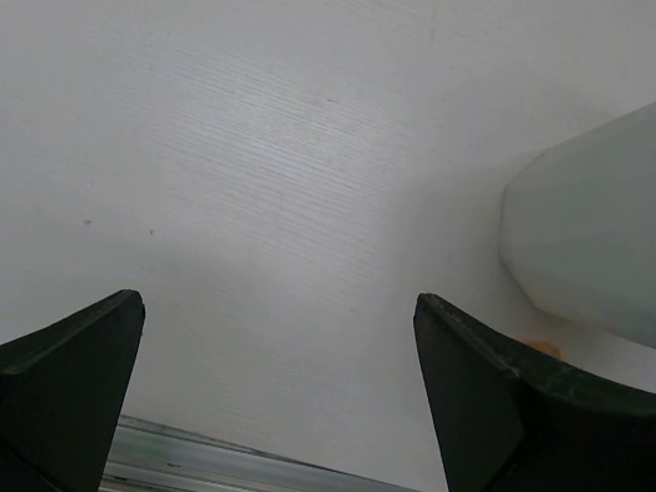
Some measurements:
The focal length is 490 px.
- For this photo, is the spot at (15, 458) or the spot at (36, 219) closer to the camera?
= spot at (15, 458)
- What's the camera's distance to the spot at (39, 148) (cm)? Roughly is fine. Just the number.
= 36
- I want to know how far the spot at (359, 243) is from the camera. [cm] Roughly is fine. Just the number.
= 42
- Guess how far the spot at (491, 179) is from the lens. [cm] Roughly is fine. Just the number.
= 45
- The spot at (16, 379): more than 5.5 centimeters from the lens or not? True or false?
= True
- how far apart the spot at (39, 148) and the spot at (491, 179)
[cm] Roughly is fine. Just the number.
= 38
